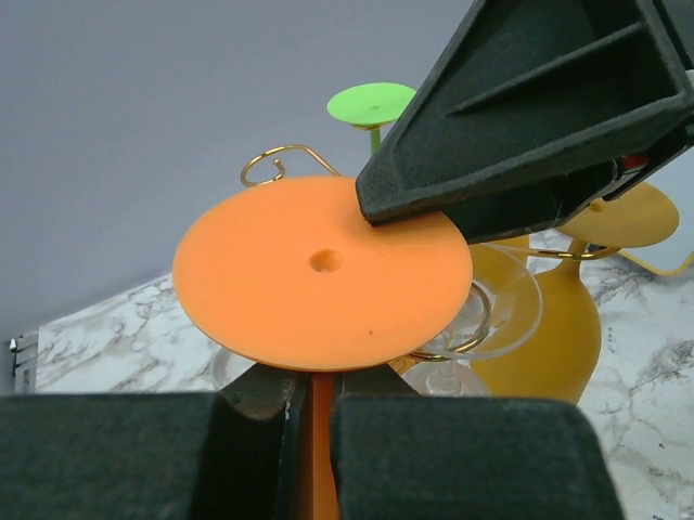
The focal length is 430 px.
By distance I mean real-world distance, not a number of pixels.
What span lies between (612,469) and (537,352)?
0.281 m

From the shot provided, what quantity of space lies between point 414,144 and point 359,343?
0.195 feet

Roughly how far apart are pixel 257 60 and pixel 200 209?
0.248 metres

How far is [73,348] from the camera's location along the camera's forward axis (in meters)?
0.625

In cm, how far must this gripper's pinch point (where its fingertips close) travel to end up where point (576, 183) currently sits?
10.1

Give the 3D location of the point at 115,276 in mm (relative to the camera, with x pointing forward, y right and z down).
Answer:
(690, -385, 19)

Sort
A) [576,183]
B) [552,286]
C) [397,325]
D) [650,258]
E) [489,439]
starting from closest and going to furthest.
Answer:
[489,439] < [397,325] < [576,183] < [552,286] < [650,258]

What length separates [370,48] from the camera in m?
0.648

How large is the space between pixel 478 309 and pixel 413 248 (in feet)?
0.284

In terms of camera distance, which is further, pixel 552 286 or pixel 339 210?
pixel 552 286

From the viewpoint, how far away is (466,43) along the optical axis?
4.65 inches

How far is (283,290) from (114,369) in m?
0.605

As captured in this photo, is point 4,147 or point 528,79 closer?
point 528,79

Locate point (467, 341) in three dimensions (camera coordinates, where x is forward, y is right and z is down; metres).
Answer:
(0.171, 0.047, 0.031)

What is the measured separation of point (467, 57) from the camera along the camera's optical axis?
0.119 m

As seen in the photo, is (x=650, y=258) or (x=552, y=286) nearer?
(x=552, y=286)

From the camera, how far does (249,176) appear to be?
69.2 cm

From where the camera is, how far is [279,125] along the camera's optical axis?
0.658m

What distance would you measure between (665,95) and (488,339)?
0.104m

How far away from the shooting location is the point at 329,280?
100 millimetres

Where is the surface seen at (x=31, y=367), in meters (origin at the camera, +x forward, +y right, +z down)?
(0.612, -0.464, 0.149)

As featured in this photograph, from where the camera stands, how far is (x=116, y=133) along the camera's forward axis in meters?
0.559

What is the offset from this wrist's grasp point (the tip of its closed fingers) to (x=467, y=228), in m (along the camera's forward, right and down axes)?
(0.012, 0.051, -0.033)

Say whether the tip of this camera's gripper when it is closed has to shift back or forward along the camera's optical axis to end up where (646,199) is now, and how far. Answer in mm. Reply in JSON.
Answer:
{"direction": "forward", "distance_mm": 80}

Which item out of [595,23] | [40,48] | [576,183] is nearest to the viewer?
[595,23]

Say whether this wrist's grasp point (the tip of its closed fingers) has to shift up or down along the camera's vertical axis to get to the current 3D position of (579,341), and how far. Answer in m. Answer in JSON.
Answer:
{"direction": "down", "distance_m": 0.029}

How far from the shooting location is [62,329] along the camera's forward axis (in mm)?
654
